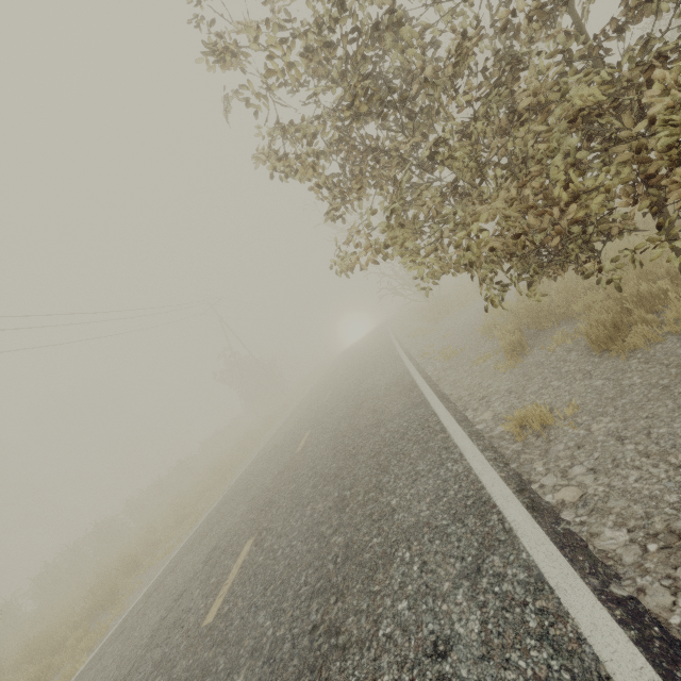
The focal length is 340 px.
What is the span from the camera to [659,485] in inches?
90.4

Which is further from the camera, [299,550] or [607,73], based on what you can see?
[299,550]

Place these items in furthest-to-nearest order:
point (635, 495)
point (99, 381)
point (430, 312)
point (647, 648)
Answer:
point (99, 381) > point (430, 312) > point (635, 495) > point (647, 648)

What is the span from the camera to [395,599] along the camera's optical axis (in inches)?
102

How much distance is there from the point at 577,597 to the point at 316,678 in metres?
1.82

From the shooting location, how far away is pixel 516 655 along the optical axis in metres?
1.78

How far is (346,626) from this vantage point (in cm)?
263

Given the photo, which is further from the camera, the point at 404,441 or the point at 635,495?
the point at 404,441

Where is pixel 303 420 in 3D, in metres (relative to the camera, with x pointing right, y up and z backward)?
(-1.39, -3.03, -12.85)

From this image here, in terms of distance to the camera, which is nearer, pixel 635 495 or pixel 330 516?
pixel 635 495

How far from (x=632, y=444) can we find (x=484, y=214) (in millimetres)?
2211

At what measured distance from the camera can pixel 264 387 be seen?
34.0 metres

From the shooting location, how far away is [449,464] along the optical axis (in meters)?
3.85

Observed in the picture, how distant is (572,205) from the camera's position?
267 centimetres

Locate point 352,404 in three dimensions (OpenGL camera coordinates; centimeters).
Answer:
(35, -184, -974)

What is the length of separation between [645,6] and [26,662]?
13.8m

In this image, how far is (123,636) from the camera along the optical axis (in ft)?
17.9

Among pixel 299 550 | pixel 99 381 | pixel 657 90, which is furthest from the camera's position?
pixel 99 381

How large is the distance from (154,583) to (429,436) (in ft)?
22.1

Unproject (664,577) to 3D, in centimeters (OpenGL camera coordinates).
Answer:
(173, -126, -181)
